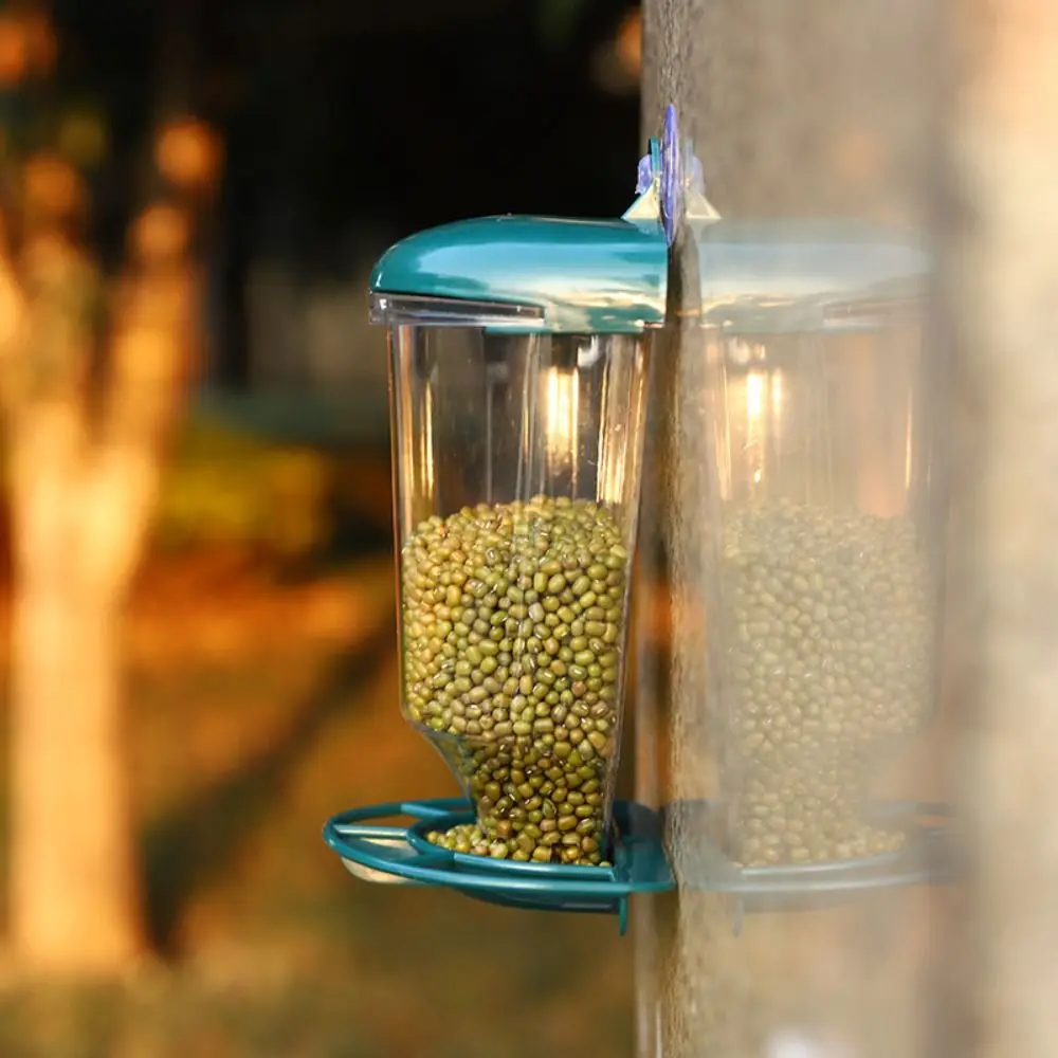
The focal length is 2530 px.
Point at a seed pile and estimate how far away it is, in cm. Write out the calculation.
Location: (522, 668)
Opposite edges: (506, 506), (537, 861)
Size in the image = sqrt((537 - 506)^2 + (861 - 506)^2) = 356 px
Actual size ≈ 8.2 cm
Depth = focal length * actual size / size in the image = 2530 * 8.2 / 356 = 58.3 cm
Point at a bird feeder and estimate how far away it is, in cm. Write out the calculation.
Location: (571, 523)
Opposite edges: (622, 929), (673, 116)
Size in the image = sqrt((673 - 622)^2 + (929 - 116)^2) = 815 px
Actual size ≈ 17.9 cm
Depth = focal length * actual size / size in the image = 2530 * 17.9 / 815 = 55.6 cm
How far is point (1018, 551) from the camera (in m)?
0.362
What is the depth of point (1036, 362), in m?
0.361
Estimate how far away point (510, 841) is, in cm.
59.0
